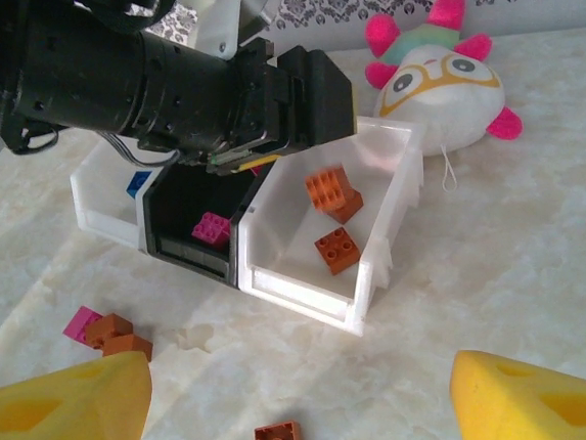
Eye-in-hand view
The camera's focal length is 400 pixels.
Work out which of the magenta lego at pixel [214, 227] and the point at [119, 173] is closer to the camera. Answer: magenta lego at pixel [214, 227]
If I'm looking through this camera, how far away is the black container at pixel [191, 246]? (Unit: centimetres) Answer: 39
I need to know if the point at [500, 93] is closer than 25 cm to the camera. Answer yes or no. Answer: no
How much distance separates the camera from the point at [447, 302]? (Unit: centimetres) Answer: 34
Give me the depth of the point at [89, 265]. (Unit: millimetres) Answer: 485
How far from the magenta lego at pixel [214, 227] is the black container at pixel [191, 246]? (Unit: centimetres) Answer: 4
